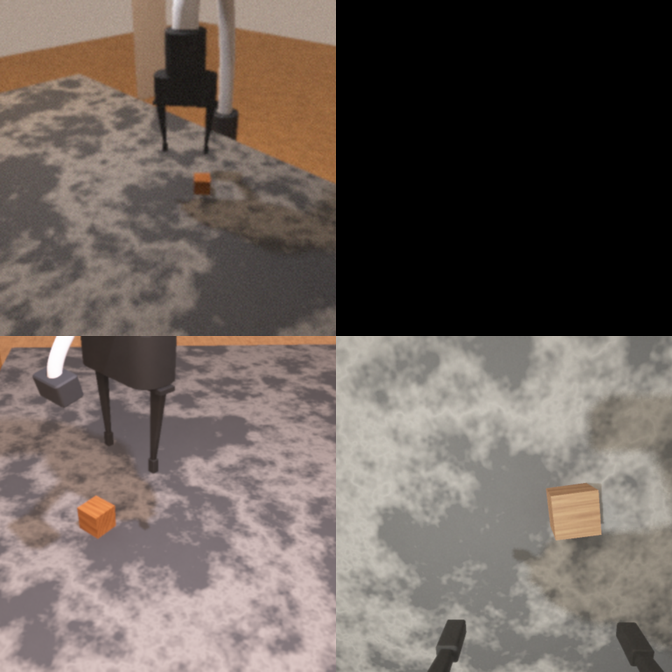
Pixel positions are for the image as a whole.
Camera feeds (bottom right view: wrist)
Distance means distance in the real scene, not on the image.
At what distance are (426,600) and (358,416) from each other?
7.32 inches

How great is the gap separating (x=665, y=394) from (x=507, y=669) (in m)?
0.313

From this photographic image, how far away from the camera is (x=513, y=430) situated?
21.7cm

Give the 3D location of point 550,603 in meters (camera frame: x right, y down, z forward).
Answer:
(0.048, 0.102, 0.255)

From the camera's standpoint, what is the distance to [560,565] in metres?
0.244

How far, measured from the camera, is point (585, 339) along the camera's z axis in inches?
7.76

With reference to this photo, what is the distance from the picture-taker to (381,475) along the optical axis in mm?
234

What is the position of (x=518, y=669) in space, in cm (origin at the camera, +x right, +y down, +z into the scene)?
(1.6, 18.3, 27.6)

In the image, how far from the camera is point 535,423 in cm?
21.5

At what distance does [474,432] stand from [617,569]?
18.7cm

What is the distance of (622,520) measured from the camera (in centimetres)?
23.0

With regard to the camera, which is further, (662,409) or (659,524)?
(659,524)

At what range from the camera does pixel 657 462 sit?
216 millimetres

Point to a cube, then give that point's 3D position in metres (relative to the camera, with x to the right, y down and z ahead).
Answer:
(574, 511), at (0.055, 0.006, 0.193)

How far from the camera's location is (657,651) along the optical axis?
261 mm

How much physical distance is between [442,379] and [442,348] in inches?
0.93

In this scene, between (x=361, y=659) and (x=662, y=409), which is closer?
(x=662, y=409)
